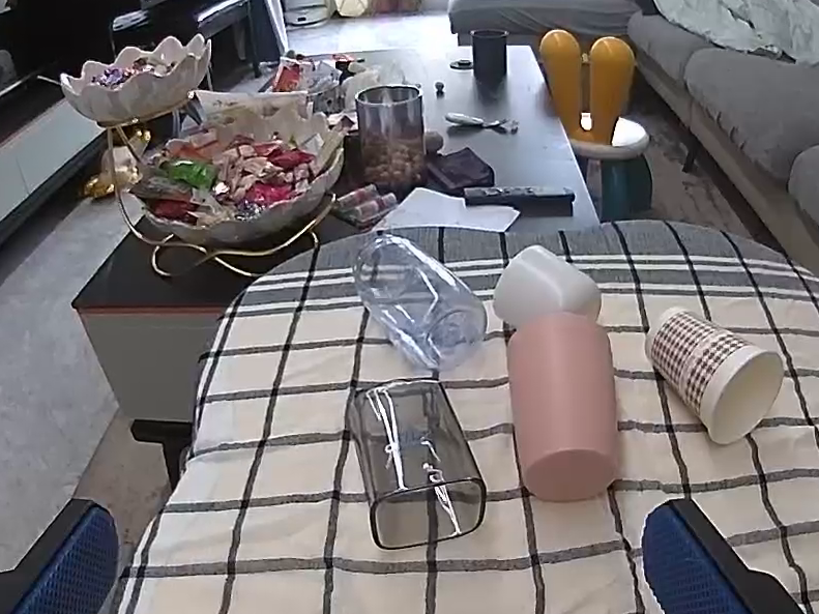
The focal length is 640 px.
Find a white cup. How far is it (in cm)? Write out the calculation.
Location: (539, 282)
Endpoints: (495, 288), (592, 280)
Size in pixels = √((592 − 495)² + (288 − 280)²) = 97 px
Real size ≈ 7.5 cm
Distance from the camera = focal length × real size / size in pixels = 640 × 7.5 / 97 = 49.5 cm
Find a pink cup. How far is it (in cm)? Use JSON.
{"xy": [562, 385], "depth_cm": 37.8}
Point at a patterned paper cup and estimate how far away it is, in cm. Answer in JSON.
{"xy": [729, 380], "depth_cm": 36.2}
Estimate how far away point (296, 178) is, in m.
0.795
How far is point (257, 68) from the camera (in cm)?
316.5
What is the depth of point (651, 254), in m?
0.581
